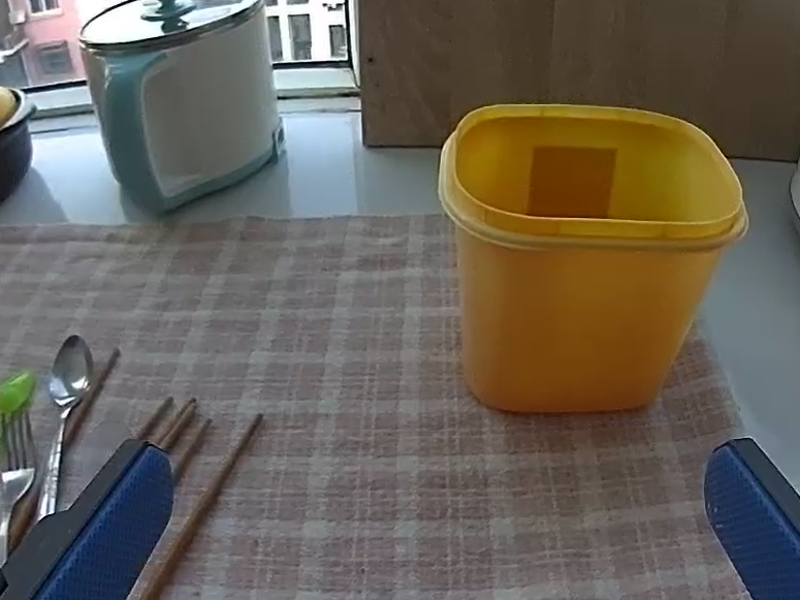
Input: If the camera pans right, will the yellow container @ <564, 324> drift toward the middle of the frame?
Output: yes
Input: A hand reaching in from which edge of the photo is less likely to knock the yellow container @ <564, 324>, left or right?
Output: left
